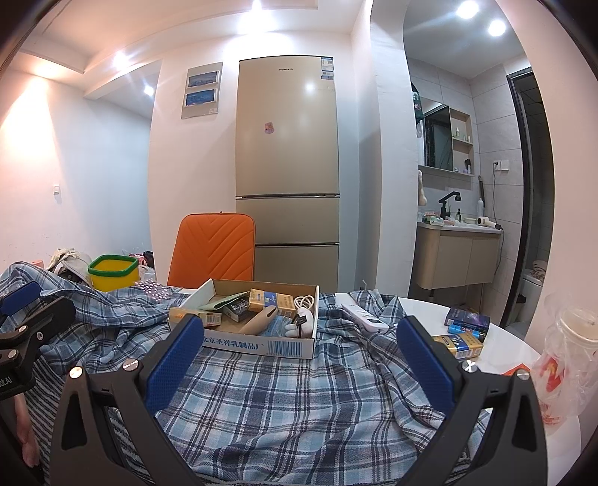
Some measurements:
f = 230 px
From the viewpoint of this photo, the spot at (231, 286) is 49 centimetres away.
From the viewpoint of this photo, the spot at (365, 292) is 51 centimetres away.
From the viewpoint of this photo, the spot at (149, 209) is 163 centimetres away.
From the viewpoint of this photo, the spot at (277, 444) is 16 centimetres away.
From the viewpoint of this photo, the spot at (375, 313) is 43 centimetres away.
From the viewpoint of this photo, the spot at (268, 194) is 112 centimetres away.
